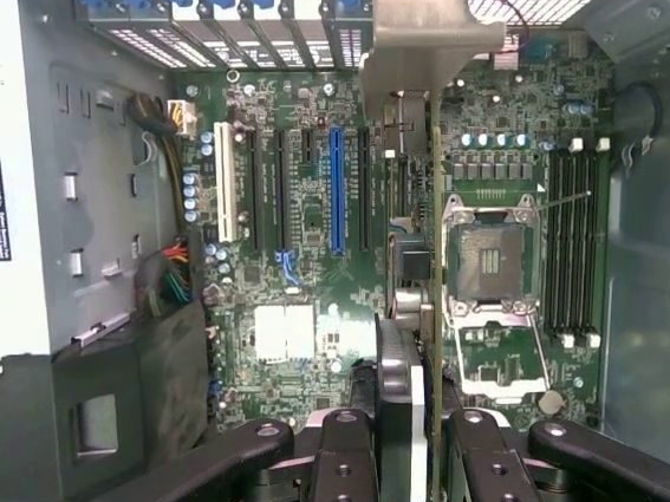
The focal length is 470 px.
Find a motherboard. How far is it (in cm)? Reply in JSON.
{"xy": [303, 193], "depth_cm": 34.9}
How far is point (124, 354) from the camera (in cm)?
23.6
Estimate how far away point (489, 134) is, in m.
0.35
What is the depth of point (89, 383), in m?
0.22
